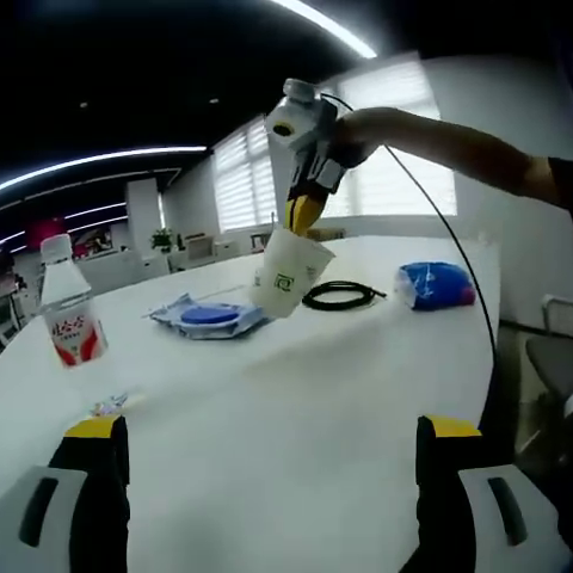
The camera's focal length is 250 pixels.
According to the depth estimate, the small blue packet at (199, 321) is 15.0 in from the camera.
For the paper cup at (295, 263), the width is 2.1 in.
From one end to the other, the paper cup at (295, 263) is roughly 3.2 in.
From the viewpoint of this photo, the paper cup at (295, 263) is 9.0 in away.
